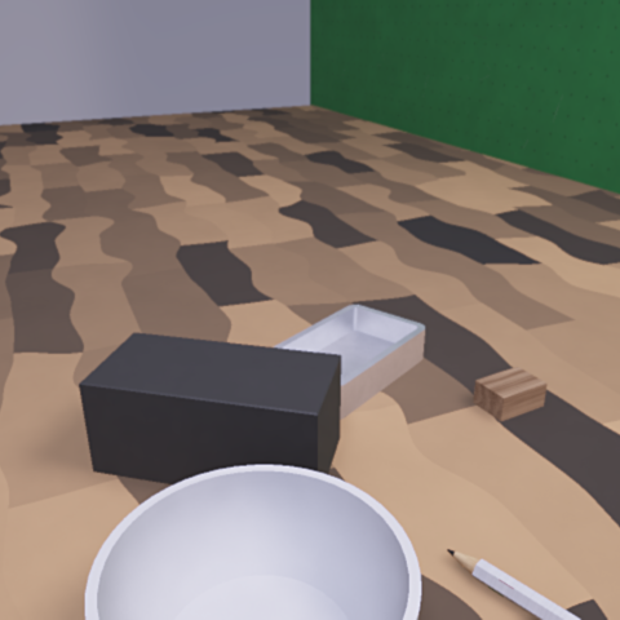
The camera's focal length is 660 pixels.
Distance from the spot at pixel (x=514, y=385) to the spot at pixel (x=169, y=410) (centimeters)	22.7
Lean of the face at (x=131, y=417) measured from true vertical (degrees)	0
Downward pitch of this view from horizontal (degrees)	24
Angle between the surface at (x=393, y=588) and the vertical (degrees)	16
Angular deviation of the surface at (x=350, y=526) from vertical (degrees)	12
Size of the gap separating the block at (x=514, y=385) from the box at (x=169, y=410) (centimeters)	10.1
